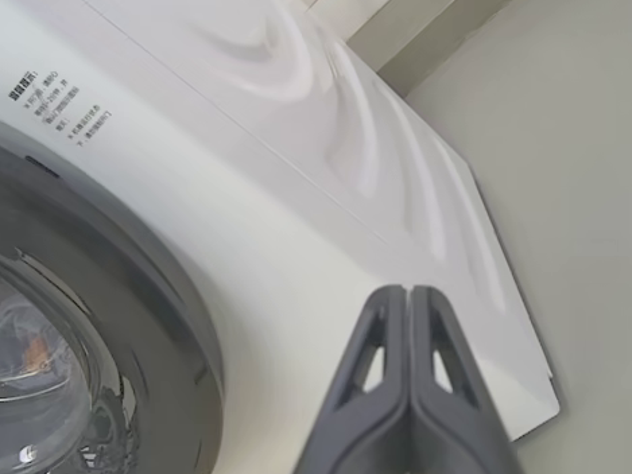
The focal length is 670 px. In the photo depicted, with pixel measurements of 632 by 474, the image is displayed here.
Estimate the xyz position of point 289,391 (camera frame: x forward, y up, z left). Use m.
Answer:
(0.502, -0.114, 0.018)

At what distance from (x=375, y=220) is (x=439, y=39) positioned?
640 mm

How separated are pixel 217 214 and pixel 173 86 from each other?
0.259ft

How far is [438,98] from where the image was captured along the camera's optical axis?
1.01 metres

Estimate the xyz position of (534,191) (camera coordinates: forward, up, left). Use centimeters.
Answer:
(73.7, 5.2, -25.4)

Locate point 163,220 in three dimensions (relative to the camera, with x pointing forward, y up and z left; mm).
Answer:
(403, 11, 89)

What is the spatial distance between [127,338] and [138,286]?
0.153 ft

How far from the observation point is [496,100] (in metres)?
0.89

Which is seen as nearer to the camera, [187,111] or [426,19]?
[187,111]

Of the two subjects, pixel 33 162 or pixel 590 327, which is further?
pixel 590 327

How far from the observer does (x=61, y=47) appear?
33.9 cm

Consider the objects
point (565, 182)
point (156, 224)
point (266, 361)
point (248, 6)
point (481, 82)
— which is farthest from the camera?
point (481, 82)

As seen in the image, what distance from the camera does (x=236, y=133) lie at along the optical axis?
1.341ft

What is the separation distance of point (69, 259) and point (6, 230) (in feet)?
0.12

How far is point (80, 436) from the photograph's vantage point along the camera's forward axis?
0.52 metres

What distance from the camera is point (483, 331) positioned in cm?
50.4

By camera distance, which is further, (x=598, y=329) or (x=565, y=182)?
(x=565, y=182)

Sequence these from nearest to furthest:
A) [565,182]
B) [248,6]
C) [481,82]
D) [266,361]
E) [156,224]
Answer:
[156,224]
[266,361]
[248,6]
[565,182]
[481,82]

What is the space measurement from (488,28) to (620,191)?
18.52 inches

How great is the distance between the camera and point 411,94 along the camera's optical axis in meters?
1.08

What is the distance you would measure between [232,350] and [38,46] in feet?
0.77

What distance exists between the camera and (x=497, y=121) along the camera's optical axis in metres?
0.86

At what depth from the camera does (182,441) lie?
18.46 inches
